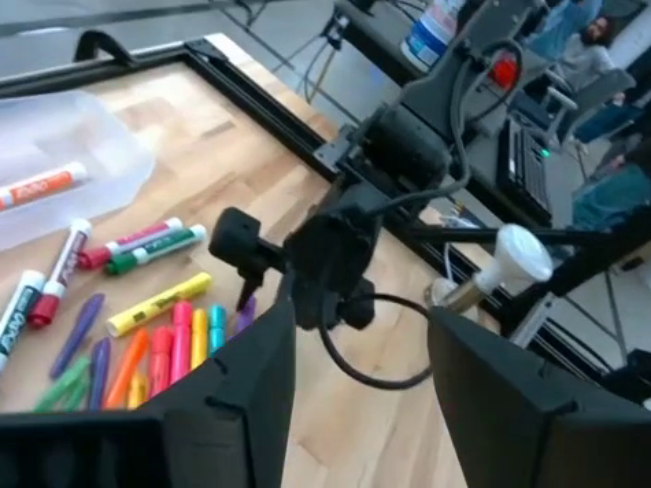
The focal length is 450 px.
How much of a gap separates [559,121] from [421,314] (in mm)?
3150

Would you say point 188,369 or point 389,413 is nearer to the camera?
point 188,369

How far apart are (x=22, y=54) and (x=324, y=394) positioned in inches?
78.30

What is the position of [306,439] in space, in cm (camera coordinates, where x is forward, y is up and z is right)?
(44.8, -19.8, -2.0)

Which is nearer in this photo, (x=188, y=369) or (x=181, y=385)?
(x=181, y=385)

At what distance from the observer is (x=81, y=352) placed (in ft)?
1.27

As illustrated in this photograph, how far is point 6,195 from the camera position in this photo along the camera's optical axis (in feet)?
1.38

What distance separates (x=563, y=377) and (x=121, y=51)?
72.0 cm

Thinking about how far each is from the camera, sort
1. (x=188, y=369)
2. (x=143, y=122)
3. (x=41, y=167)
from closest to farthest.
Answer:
(x=188, y=369) → (x=41, y=167) → (x=143, y=122)

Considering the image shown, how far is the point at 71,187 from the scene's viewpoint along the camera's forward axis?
48.1cm

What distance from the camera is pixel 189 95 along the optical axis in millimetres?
707

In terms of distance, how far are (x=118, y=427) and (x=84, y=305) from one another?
1.428ft

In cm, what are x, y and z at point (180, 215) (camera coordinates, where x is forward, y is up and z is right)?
(54.4, 3.4, -17.8)

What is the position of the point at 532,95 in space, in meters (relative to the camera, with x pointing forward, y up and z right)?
(3.300, 1.113, 1.548)

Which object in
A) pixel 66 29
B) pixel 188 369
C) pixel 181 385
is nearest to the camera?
pixel 181 385

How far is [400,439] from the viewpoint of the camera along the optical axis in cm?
51.0

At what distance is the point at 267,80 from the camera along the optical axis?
874 millimetres

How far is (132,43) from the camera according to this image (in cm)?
218.5

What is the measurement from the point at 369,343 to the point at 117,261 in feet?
1.05

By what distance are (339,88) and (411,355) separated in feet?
8.89

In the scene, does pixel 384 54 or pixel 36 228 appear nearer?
pixel 36 228

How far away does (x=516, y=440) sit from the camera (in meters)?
0.07

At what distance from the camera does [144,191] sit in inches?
21.15
